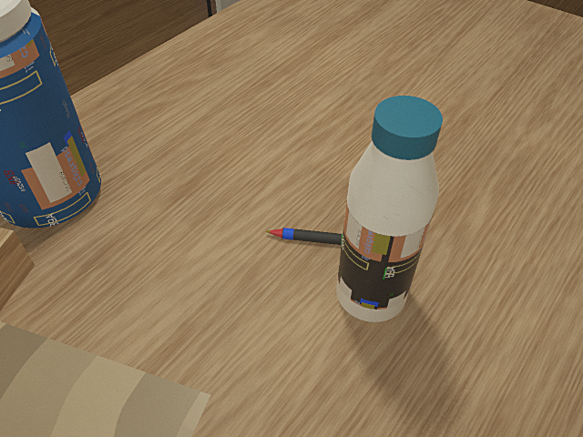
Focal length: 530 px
From where the camera stands, is the bottle seen at (389, 208) or the spot at (160, 139) closer?
The bottle seen at (389, 208).
checking depth order, the spot at (247, 10) or the spot at (366, 300) nearer the camera?
The spot at (366, 300).
Am I right that the spot at (415, 288) is closer to the camera than the spot at (26, 66), or not?
No.
Give an estimate of the distance between the spot at (415, 288) and the bottle seen at (389, 208). Use cm. No need to be exact.
11 centimeters.
In three-dimensional space, how far apart are the spot at (160, 139) and the spot at (247, 10), in cm? No need to be exact.
23 centimeters.
